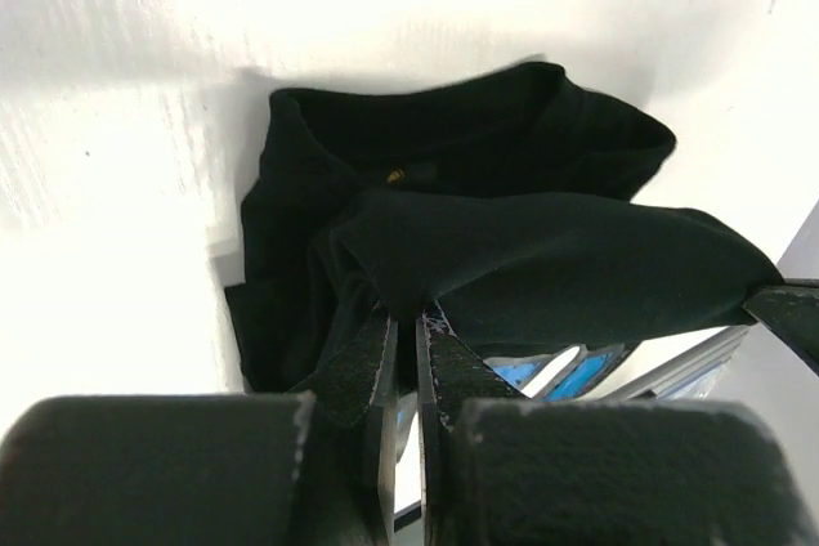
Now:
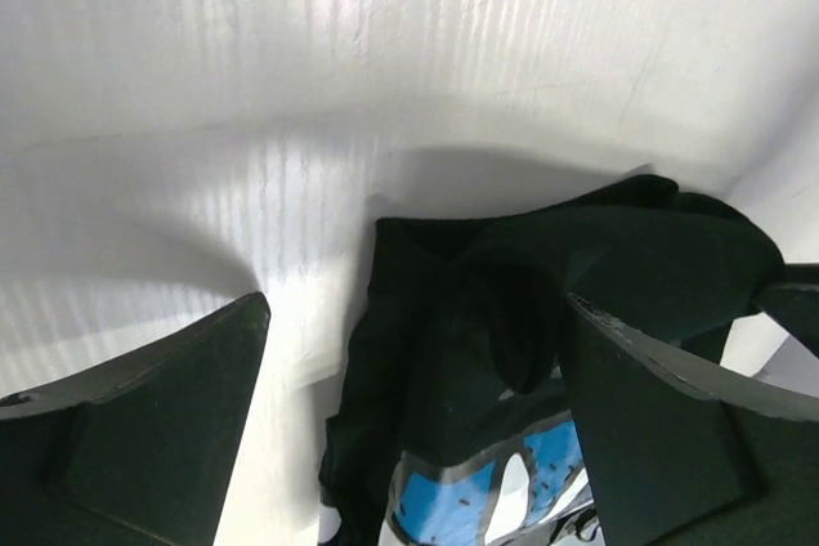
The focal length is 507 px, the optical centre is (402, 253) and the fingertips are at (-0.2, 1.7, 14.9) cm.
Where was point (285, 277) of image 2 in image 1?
[150, 113]
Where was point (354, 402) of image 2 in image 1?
[251, 276]
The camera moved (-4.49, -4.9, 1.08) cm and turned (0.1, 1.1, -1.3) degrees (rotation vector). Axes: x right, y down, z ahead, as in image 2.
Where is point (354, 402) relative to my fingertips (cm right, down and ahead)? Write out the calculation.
In image 1: (251, 276)
Lens distortion: small
With the camera's turn undone = (251, 276) rotated by (-0.1, -1.1, 1.3) degrees = (240, 273)
Disparity in y = 273 − 402 = -129 px
Pixels from centre = 273 − 253 = 20 px
Depth = (focal length × move down − pixels from centre × move ahead) ÷ disparity = (507 × (-4.9) − 20 × 1.08) ÷ (-129) = (-2484.3 − 21.6) ÷ (-129) = -2505.9 ÷ (-129) = 19.4 cm
Right of the camera = (x − centre x) × depth ÷ focal length = (354 − 402) × 19.4 ÷ 507 = -1.8 cm
Down from the camera = (y − centre y) × depth ÷ focal length = (402 − 253) × 19.4 ÷ 507 = 5.7 cm
From the fingertips = (right, down, depth) − fingertips = (-1.8, 5.7, 19.4) − (-0.2, 1.7, 14.9) = (-1.6, 4.0, 4.5) cm
Between the fingers? no
